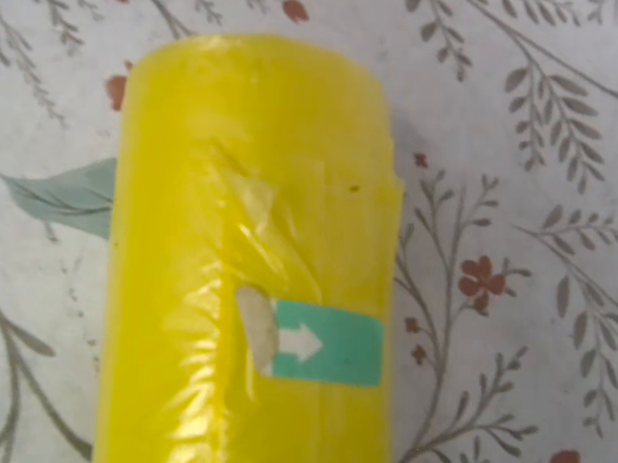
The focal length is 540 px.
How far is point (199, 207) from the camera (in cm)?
8.2
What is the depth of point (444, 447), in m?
0.130
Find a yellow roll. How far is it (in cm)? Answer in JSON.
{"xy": [246, 299], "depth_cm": 7.9}
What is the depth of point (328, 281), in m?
0.082
